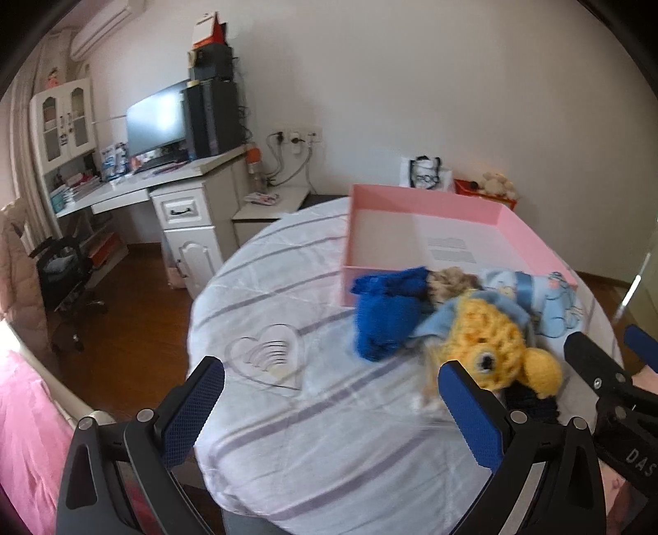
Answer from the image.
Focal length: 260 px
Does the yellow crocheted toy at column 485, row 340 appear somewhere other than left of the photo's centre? yes
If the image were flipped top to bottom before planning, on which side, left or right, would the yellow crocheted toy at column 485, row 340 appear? right
